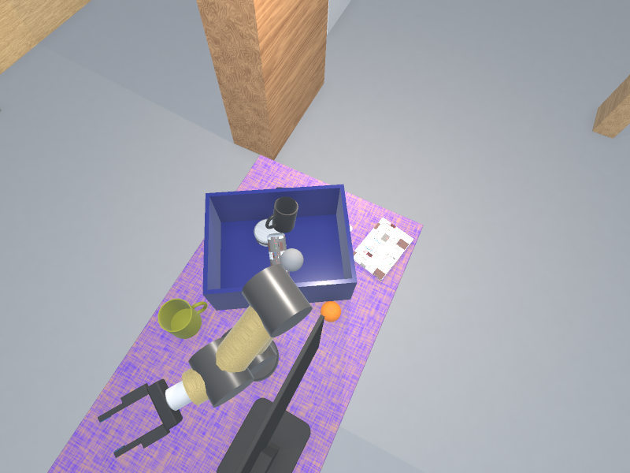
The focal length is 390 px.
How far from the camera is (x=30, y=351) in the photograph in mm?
1908

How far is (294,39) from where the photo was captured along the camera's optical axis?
193.8cm

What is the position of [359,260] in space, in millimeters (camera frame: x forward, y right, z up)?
(1228, 139, -75)

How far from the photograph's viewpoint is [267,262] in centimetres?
122.6

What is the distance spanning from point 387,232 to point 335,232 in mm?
167

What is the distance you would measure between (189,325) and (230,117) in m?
1.47

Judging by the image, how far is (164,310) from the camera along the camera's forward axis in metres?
1.08

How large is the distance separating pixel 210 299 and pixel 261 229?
0.931 feet

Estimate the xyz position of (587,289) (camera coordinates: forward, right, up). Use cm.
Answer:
(209.7, 144.8, -28.3)

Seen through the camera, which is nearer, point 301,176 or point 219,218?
point 219,218

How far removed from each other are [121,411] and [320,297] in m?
0.61

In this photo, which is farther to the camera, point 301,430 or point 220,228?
point 220,228

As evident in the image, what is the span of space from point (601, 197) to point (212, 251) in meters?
2.35

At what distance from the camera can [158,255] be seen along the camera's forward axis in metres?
2.13

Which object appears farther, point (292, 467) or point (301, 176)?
point (301, 176)

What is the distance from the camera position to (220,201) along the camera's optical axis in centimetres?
115.8

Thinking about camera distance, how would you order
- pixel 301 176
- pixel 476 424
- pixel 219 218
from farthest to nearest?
pixel 476 424, pixel 301 176, pixel 219 218

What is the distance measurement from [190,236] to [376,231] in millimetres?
1264

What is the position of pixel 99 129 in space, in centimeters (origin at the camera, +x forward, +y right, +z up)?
(245.9, -134.4, 66.6)

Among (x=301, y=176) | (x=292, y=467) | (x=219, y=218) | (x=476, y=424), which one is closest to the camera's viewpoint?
(x=292, y=467)

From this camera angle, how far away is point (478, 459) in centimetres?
175.9

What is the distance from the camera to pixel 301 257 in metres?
1.12

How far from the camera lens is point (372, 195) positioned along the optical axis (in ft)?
7.57
